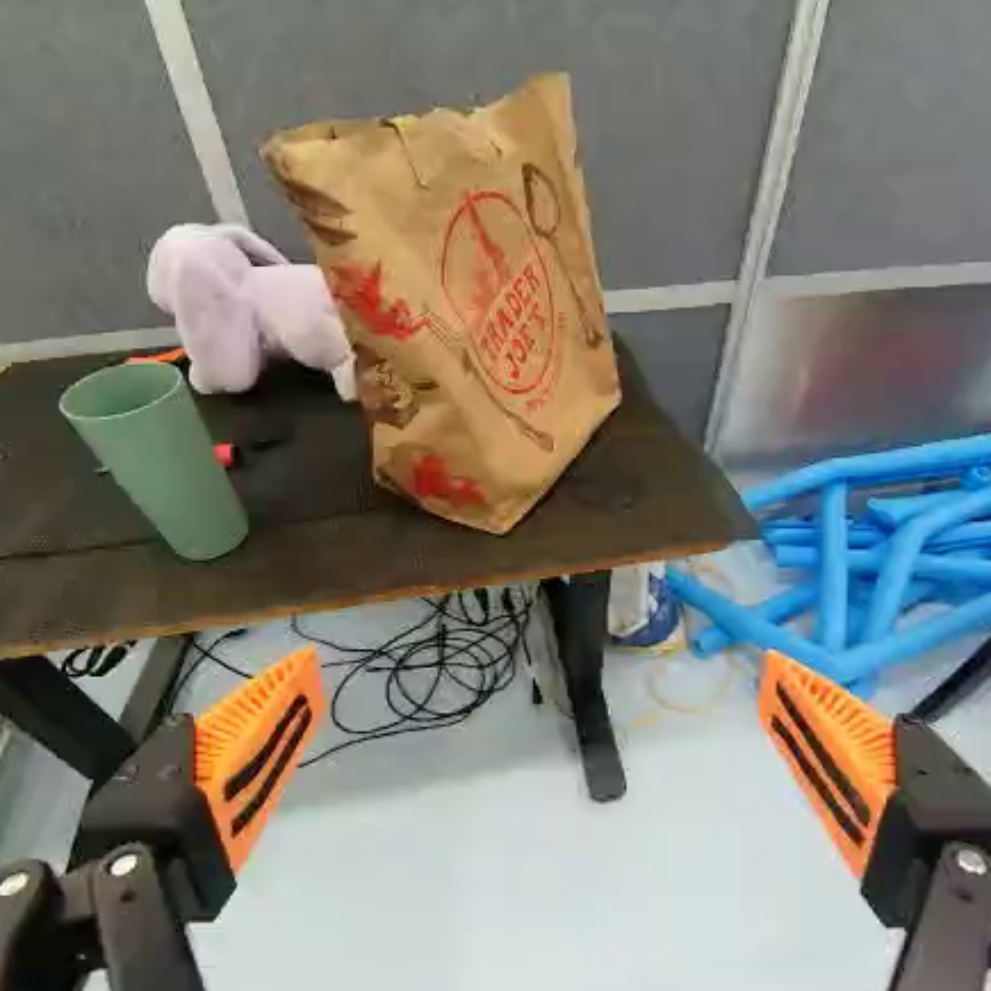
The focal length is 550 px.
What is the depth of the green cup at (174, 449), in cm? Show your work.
Physical span ≈ 8.1 cm
Edges: (124, 489), (203, 427)
Span in the image = √((203 − 124)² + (489 − 427)²) = 100 px
Distance from the camera = focal length × physical span / span in the image = 550 × 8.1 / 100 = 44.5 cm
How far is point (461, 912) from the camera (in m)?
0.854
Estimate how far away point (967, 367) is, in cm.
131.9
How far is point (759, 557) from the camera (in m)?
1.416
